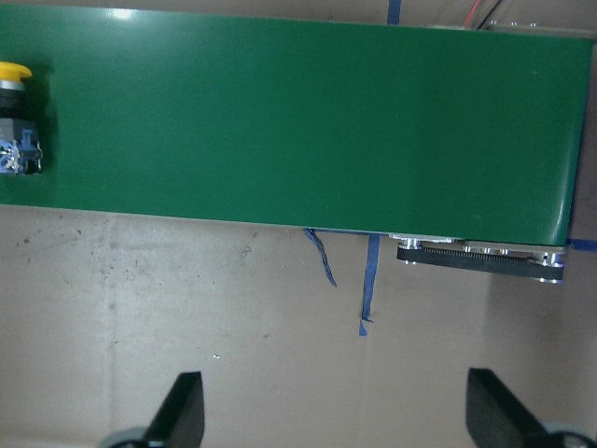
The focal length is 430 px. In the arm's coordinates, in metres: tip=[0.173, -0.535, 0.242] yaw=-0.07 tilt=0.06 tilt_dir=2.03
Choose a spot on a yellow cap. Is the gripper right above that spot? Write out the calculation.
Yellow cap: at (11, 72)
Going straight down, the gripper lands at: (322, 270)
Error right in the image: about -0.223 m
Error up in the image: about 0.163 m
Image right, in the arm's axes = (cos(yaw), sin(yaw)) = (cos(-0.07), sin(-0.07)) = (0.998, -0.070)
Image up, in the arm's axes = (-sin(yaw), cos(yaw)) = (0.070, 0.998)
Move = error right * image right + error up * image up = -0.223 * (0.998, -0.070) + 0.163 * (0.070, 0.998) = (-0.211, 0.178) m
Target = tip + move = (0.173, -0.535) + (-0.211, 0.178) = (-0.038, -0.357) m
Length of the move = sqrt((-0.211)^2 + 0.178^2) = 0.276 m
Lined up (within 0.02 m)? 0.276 >= 0.02, so no
